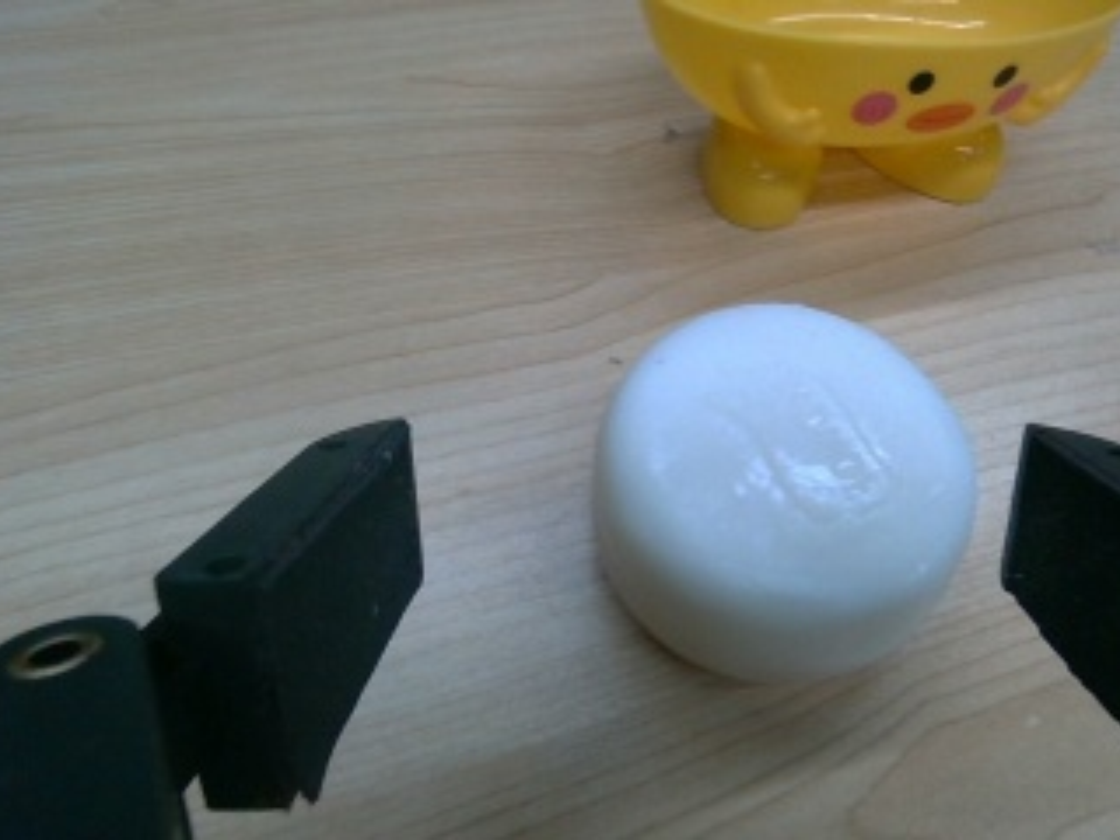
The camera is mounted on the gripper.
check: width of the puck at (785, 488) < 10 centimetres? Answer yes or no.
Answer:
yes
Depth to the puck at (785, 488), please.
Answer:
11.8 centimetres
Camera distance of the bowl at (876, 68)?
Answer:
16.1 centimetres
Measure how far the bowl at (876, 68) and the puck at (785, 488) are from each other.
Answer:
10.0 centimetres
